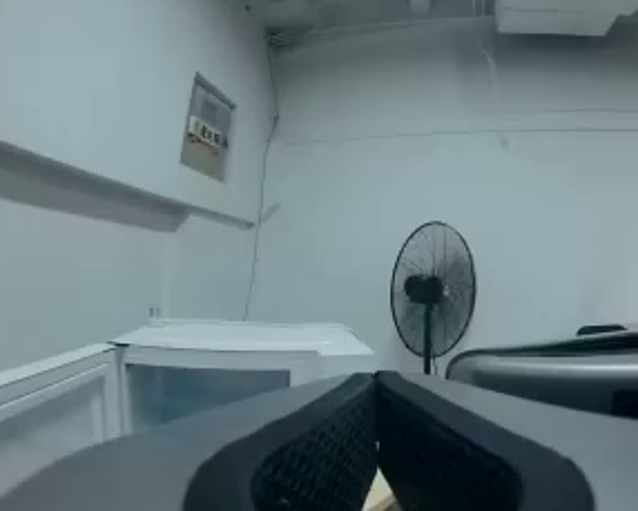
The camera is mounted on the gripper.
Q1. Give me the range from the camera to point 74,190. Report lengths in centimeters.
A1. Point 74,190 lies at roughly 124 centimeters from the camera.

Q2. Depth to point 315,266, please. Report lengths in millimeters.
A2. The camera sees point 315,266 at a depth of 2278 millimeters.

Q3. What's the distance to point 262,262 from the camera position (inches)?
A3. Point 262,262 lies at roughly 94 inches from the camera.

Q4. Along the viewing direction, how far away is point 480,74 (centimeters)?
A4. Point 480,74 lies at roughly 198 centimeters from the camera.

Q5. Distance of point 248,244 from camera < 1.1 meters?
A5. nope

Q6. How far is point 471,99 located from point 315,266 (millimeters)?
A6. The Euclidean distance from point 471,99 to point 315,266 measures 1597 millimeters.

